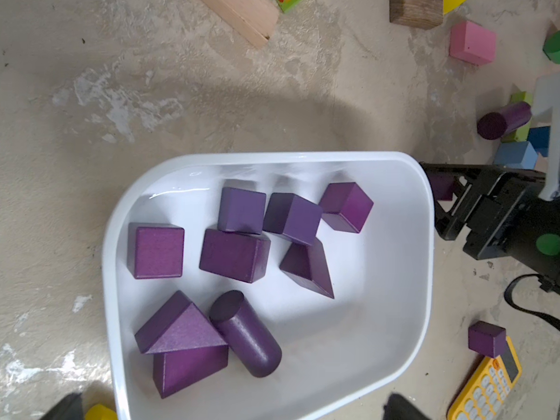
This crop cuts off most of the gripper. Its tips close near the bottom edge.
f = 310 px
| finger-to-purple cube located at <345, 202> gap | 18.9 centimeters. |
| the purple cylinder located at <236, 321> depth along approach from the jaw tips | 10.2 centimeters. |
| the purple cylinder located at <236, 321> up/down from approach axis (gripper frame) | Down: 6.0 centimeters. |
